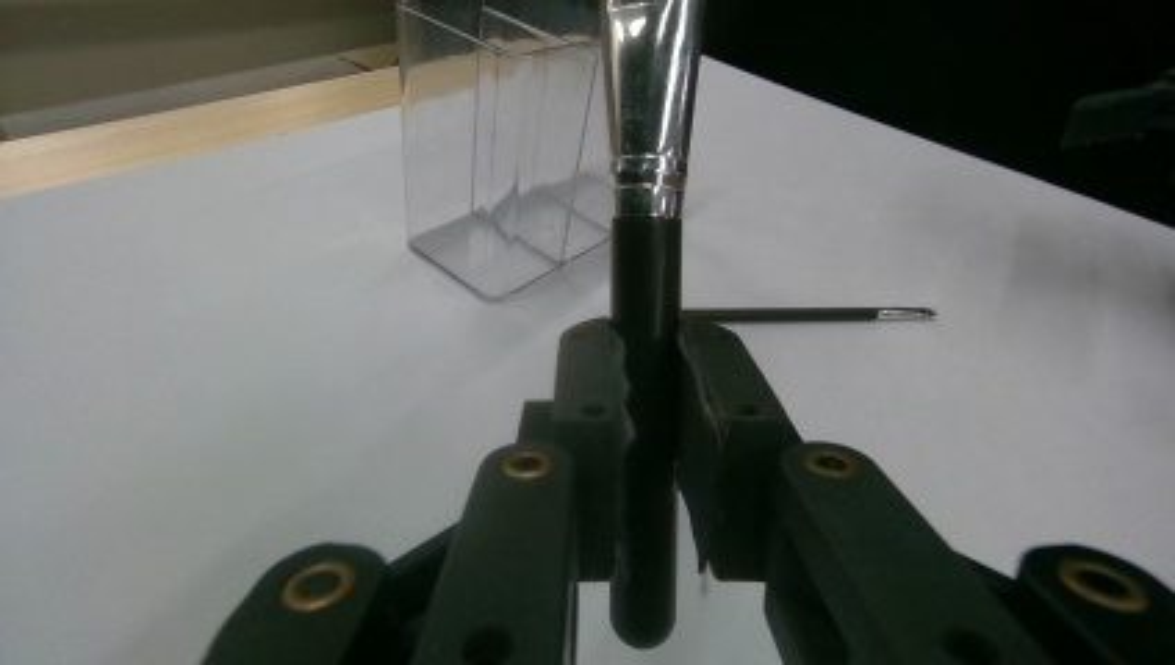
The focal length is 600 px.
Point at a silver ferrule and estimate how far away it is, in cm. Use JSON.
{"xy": [649, 29], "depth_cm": 8.1}
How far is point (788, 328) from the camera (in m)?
0.27
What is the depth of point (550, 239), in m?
0.25
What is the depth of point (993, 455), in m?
0.23
